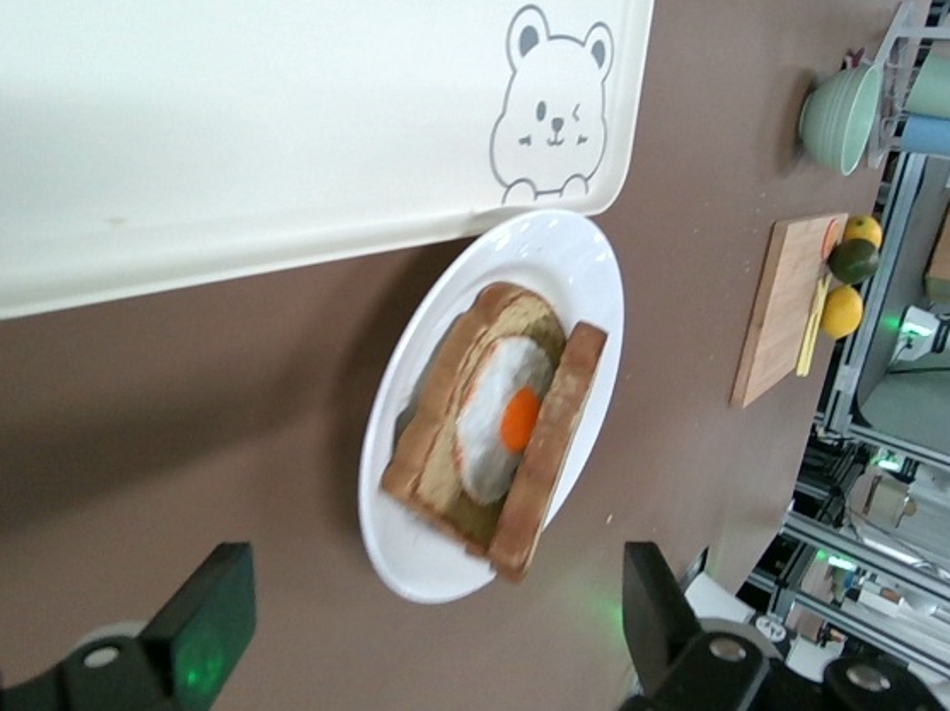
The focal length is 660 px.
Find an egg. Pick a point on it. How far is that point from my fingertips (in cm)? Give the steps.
Where the fingertips would meet: at (440, 558), depth ≈ 16.4 cm
Egg: at (502, 420), depth ≈ 34.5 cm
Ahead = object depth - fingertip depth = 34.5 - 16.4 = 18.1 cm
Right of the fingertips ≈ 2.1 cm
Down from the fingertips ≈ -0.4 cm
Total distance = √(ahead² + right² + down²) = √(18.1² + 2.1² + (-0.4)²) = 18.2 cm
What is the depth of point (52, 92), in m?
0.18
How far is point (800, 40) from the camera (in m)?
0.66
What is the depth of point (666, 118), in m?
0.48
